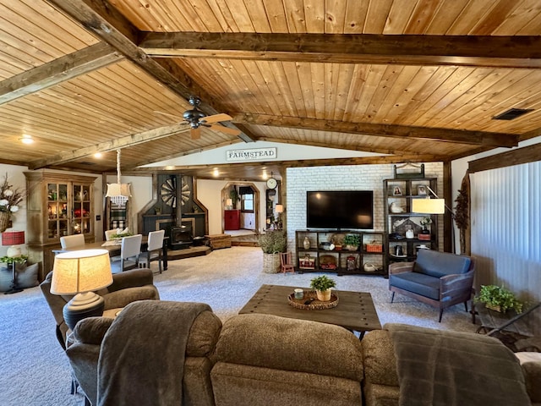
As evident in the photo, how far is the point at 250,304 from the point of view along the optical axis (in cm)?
295

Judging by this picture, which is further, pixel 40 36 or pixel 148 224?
pixel 148 224

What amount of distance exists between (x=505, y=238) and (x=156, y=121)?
552cm

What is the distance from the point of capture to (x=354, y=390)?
1.13m

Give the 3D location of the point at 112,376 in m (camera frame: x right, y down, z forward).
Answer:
(-0.80, 0.88, 1.33)

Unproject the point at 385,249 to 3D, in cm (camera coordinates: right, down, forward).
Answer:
(238, 97, 545)

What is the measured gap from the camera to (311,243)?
6094 mm

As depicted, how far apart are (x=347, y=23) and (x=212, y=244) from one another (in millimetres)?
7729

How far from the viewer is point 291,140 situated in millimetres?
5973

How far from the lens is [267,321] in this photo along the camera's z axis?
4.52 ft

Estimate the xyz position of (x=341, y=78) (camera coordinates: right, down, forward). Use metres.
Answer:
(0.70, -1.24, 2.61)

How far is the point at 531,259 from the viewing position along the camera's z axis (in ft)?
10.4

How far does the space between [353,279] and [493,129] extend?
336 centimetres

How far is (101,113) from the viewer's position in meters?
3.79

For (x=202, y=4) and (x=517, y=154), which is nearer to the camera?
(x=202, y=4)

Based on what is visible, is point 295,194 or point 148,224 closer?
point 295,194

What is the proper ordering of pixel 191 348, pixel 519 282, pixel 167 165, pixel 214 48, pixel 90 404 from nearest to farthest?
pixel 191 348
pixel 90 404
pixel 214 48
pixel 519 282
pixel 167 165

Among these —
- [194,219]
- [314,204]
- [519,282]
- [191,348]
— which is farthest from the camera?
[194,219]

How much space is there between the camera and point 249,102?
3.73m

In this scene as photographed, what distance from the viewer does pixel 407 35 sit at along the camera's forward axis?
72.9 inches

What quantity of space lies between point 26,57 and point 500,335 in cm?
521

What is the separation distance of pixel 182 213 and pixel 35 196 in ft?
12.0

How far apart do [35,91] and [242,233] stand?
9.10 metres
